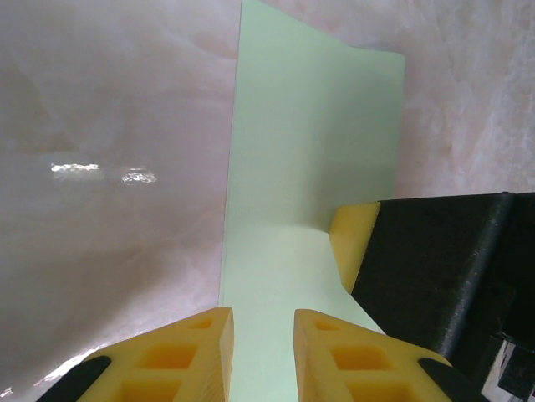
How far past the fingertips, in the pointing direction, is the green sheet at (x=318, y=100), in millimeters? 74 mm
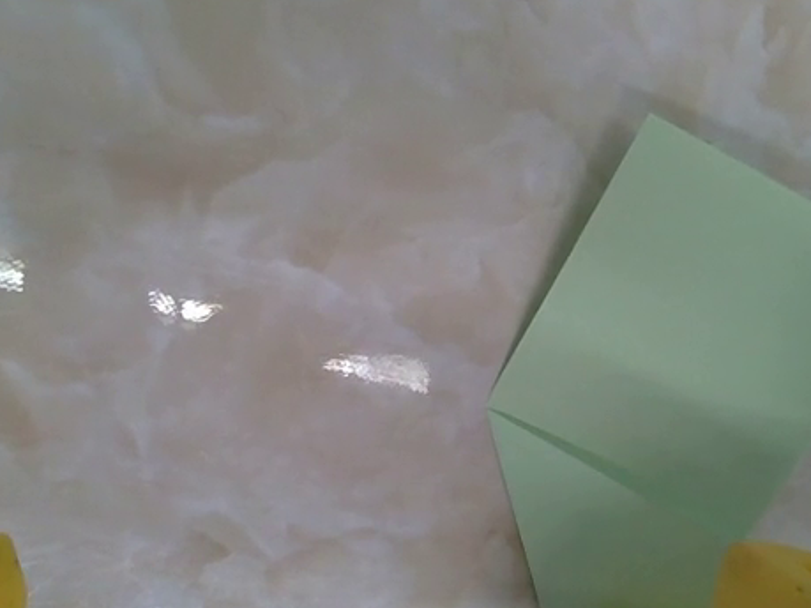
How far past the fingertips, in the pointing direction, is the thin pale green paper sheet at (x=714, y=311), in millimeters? 127 mm
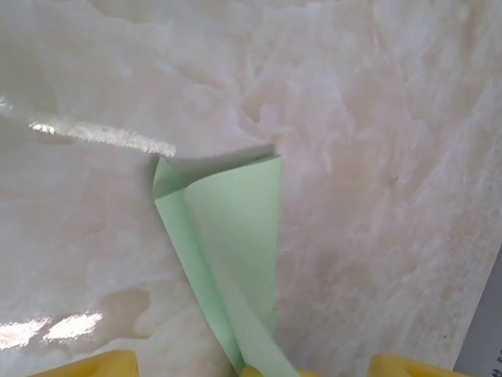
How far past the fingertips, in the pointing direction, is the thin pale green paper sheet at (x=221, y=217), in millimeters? 106 mm
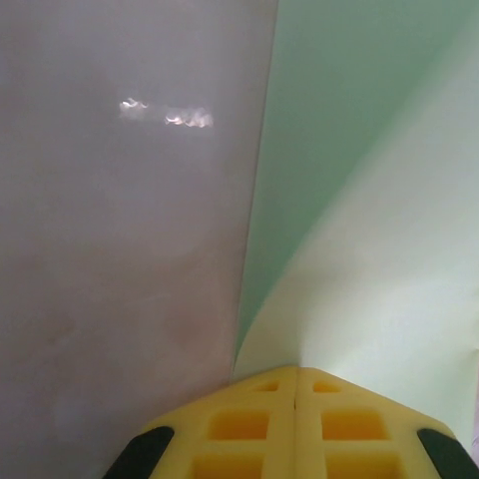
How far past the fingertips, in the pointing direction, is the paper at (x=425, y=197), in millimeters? 15 mm
